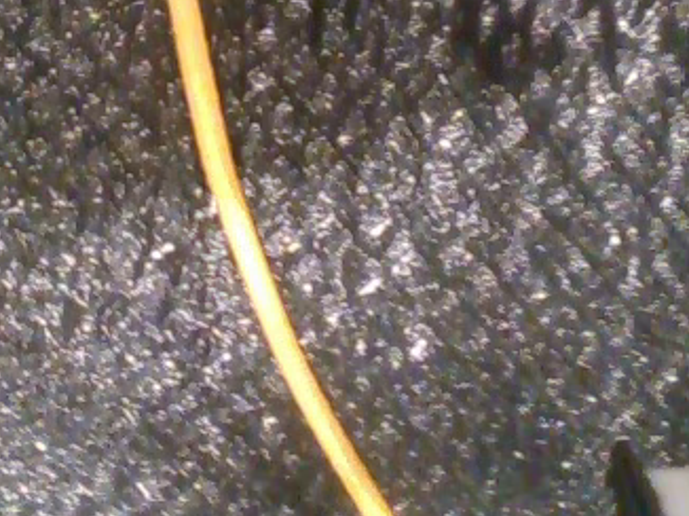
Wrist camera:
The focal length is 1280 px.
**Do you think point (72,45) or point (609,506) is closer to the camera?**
point (72,45)

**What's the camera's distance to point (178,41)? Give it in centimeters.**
25.4

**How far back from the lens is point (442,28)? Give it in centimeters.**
26.2

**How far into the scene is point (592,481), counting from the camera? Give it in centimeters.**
30.2

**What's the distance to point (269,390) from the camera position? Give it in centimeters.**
28.1

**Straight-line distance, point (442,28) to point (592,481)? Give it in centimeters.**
11.1

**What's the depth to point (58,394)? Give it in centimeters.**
27.2

